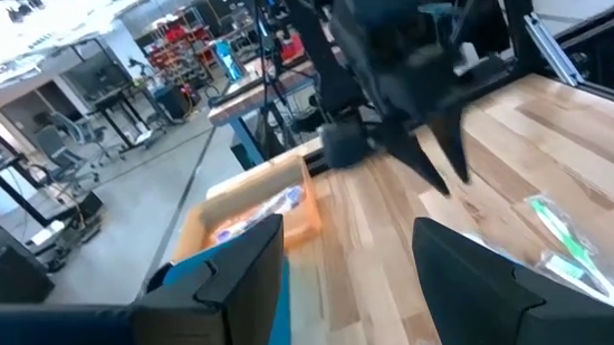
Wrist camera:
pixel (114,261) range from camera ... 119 inches
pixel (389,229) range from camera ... 20 inches
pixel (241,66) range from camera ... 88 inches
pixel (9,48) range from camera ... 185 inches
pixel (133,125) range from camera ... 221 inches
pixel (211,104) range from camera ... 77 inches
